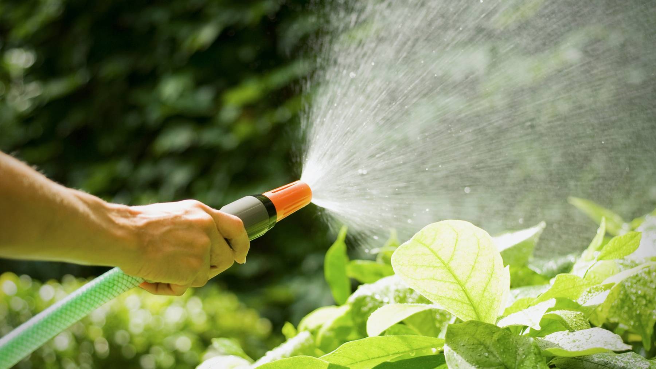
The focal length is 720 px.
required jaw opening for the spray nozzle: 28 millimetres.
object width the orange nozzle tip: 24 millimetres.
